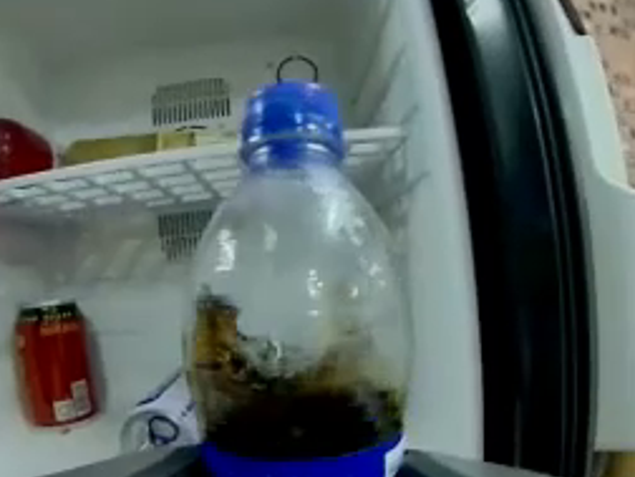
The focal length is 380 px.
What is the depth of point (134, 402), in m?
0.387
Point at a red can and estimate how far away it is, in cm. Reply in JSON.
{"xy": [51, 364], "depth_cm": 30.4}
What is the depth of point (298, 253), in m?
0.081
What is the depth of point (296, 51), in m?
0.411
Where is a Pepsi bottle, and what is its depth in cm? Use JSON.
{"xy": [298, 465], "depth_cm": 7.5}
